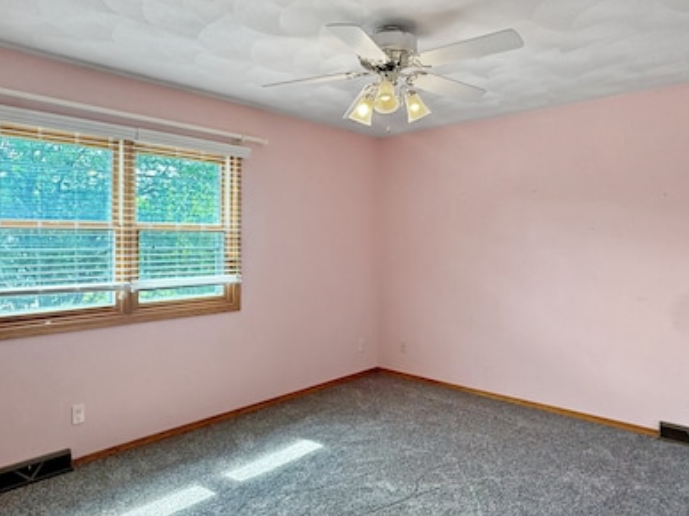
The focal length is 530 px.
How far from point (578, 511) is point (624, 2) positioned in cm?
239

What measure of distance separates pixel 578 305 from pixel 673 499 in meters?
1.56

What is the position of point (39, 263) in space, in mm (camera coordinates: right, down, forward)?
(-1739, 31, 2890)

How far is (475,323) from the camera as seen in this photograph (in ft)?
15.3

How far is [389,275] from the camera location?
526 cm

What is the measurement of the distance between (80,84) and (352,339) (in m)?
3.17

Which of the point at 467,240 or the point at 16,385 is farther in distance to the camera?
the point at 467,240

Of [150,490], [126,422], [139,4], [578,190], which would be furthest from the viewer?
[578,190]

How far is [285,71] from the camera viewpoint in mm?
3241

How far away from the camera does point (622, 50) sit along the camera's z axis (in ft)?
9.79

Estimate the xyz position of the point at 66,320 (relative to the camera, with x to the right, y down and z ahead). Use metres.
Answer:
(-1.65, 0.37, 3.00)

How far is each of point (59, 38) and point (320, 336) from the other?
119 inches

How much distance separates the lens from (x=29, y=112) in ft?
9.08

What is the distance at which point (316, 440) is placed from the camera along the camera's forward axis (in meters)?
3.51

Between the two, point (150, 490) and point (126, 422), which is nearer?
point (150, 490)

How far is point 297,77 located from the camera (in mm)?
3372

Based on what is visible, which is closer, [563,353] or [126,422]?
[126,422]

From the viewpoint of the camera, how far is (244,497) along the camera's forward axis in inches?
107

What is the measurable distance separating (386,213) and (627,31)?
110 inches

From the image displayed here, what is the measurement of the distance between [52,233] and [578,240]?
11.9ft

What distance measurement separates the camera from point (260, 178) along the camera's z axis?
4116 mm

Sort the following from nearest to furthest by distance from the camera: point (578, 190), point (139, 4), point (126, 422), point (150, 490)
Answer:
point (139, 4) → point (150, 490) → point (126, 422) → point (578, 190)

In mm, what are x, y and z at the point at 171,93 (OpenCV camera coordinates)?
(-1174, -1111, 3515)
